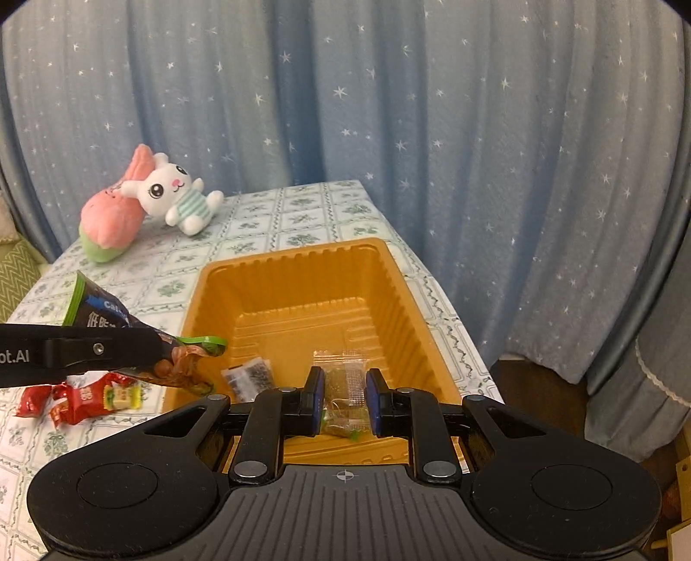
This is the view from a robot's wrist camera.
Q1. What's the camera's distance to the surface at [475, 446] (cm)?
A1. That's 7.1 centimeters.

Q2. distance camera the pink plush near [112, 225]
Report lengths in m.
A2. Roughly 0.457 meters from the viewpoint.

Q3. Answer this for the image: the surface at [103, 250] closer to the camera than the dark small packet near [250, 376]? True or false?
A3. false

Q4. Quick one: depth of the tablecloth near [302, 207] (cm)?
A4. About 62.2 centimeters from the camera.

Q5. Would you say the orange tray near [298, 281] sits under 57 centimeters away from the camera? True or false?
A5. true

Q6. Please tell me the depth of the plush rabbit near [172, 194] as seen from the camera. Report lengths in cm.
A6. The plush rabbit near [172, 194] sits about 51.5 centimeters away.

